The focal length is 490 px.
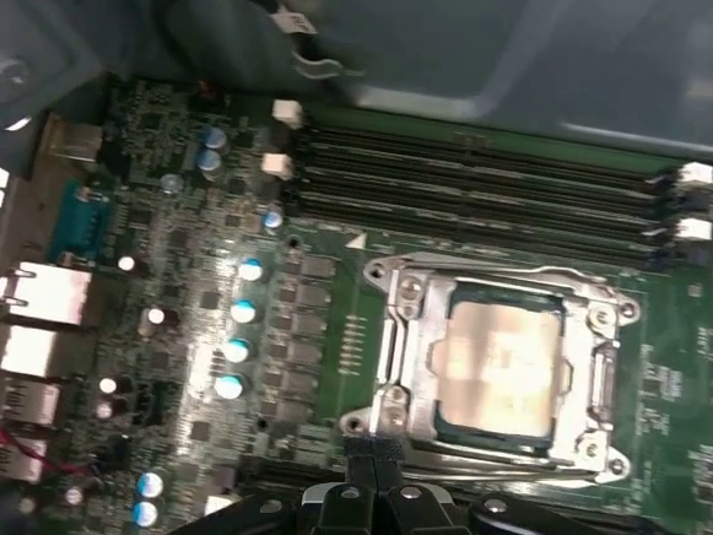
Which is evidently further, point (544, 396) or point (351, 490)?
point (544, 396)

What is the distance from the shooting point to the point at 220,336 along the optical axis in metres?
0.177

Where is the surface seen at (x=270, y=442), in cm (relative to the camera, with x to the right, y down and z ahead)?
(-3.1, 6.3, 17.2)

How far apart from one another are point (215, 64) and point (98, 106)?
0.050 m

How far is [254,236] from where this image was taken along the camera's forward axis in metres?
0.184

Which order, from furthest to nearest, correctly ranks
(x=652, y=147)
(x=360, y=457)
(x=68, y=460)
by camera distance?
(x=652, y=147) → (x=68, y=460) → (x=360, y=457)

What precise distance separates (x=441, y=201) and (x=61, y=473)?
16.5 cm

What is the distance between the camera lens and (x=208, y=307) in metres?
0.178

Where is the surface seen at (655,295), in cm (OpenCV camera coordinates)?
(11.4, 1.1, 18.6)

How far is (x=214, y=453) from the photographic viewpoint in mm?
171

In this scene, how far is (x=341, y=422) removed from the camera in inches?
6.83

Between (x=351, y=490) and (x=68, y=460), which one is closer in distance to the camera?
(x=351, y=490)

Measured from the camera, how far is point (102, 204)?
0.597 feet

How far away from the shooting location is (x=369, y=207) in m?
0.186

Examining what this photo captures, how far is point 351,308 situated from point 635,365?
108 millimetres

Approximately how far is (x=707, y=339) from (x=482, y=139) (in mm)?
114

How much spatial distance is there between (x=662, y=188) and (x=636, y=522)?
121mm

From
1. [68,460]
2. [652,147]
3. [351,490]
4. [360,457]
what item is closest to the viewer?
[351,490]

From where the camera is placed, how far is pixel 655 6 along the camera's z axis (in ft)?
0.411

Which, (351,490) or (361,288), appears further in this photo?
(361,288)

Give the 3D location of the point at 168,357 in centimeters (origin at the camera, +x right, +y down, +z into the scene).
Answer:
(-6.9, 3.3, 17.5)

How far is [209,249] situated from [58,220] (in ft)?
0.176

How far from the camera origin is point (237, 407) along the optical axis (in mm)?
173
